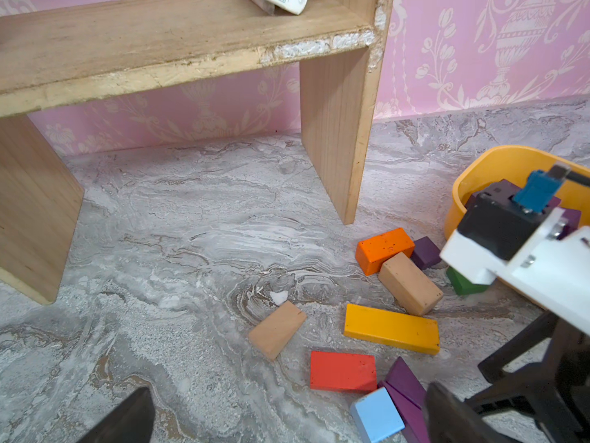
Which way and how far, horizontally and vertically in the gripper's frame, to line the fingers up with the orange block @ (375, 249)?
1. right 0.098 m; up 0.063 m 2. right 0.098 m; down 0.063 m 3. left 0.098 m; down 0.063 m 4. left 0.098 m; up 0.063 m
2
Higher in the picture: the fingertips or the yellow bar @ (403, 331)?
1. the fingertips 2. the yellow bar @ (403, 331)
2
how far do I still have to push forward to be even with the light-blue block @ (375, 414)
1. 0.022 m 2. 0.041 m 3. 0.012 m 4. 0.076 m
4
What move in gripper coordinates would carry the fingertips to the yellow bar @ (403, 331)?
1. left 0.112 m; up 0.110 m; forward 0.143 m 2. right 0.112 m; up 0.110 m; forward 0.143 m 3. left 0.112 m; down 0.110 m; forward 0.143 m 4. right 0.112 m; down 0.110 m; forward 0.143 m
4
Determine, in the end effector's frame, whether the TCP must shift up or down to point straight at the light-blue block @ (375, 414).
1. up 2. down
2
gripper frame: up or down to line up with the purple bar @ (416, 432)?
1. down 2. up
1
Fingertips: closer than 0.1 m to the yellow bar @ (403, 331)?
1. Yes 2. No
2
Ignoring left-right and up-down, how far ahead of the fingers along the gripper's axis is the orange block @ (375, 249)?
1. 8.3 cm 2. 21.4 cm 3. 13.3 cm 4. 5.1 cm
2
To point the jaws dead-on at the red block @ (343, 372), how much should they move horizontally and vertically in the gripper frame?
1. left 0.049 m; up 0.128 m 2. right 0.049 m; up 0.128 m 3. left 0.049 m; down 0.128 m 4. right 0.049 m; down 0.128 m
4
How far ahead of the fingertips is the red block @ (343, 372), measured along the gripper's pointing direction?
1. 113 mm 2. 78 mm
1
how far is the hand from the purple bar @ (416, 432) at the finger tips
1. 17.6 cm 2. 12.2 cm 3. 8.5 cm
1
